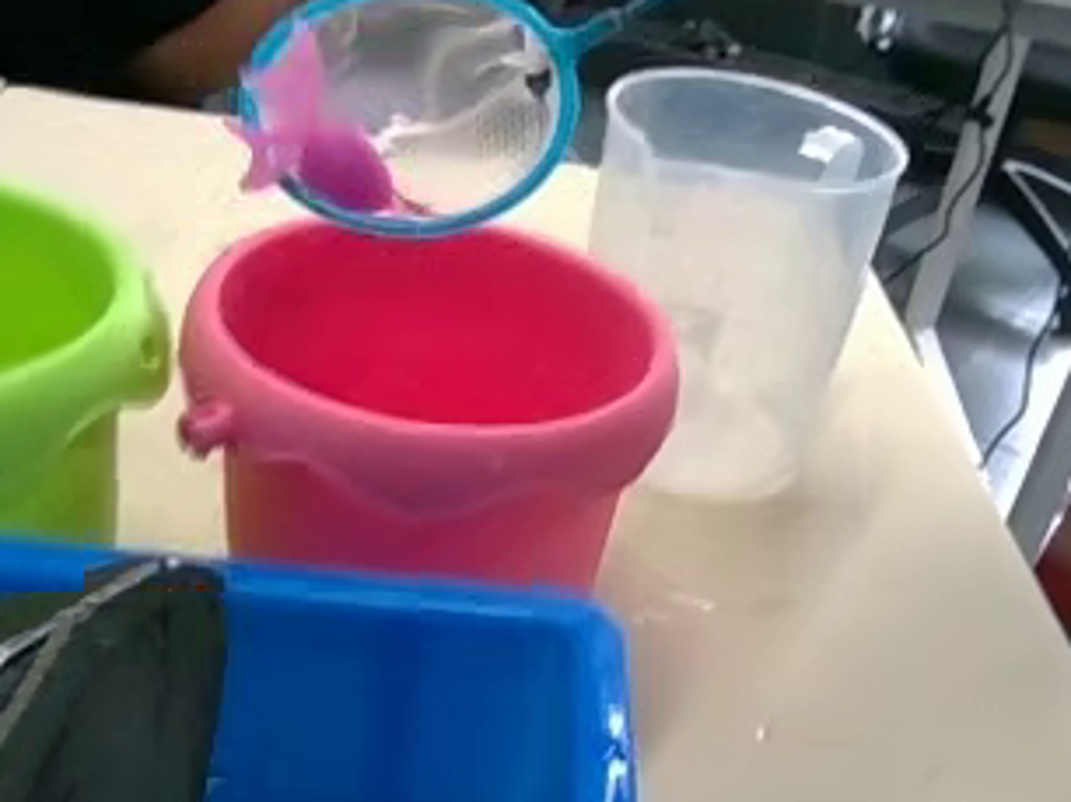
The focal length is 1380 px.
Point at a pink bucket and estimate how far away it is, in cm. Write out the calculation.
Position in the image: (390, 450)
Opposite edges: (185, 376), (669, 421)
Span in the image = sqrt((669 - 185)**2 + (421 - 376)**2) = 486 px
True span ~ 10.0 cm
Distance from the camera = focal length * true span / span in the image = 1380 * 10.0 / 486 = 28.4 cm
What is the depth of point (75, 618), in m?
0.074
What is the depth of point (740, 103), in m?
0.424
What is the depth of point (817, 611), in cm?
41.7
